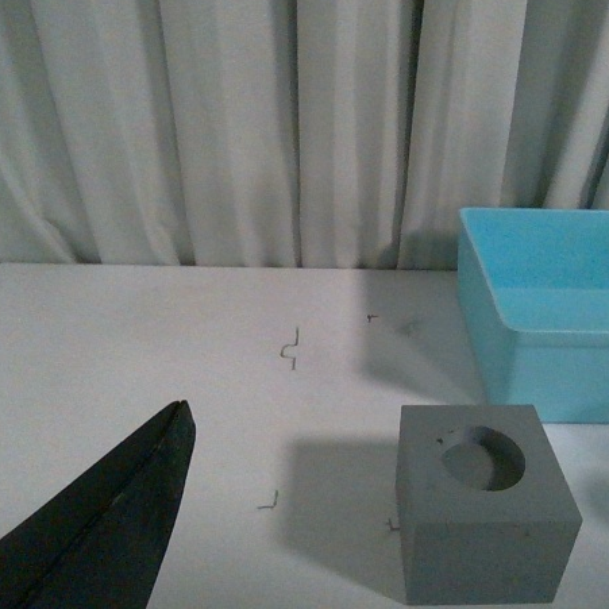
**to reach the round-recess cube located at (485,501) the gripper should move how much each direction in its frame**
right: 6.4 cm, down: 17.5 cm and forward: 11.9 cm

